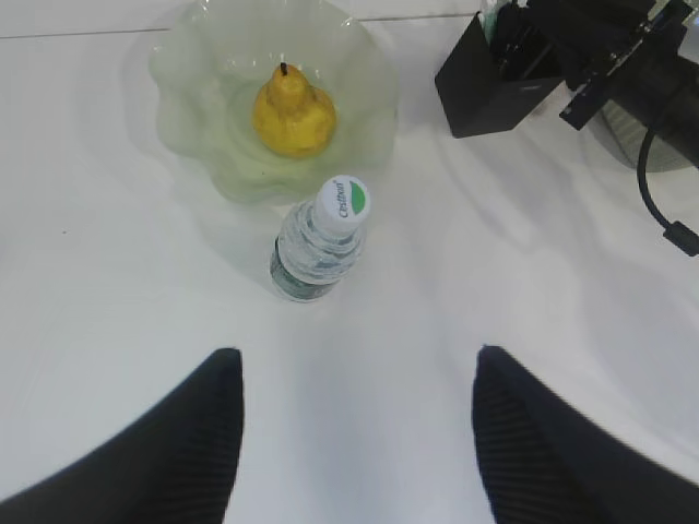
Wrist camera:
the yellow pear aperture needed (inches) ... 2.9
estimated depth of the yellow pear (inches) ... 18.0
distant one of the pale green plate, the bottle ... pale green plate
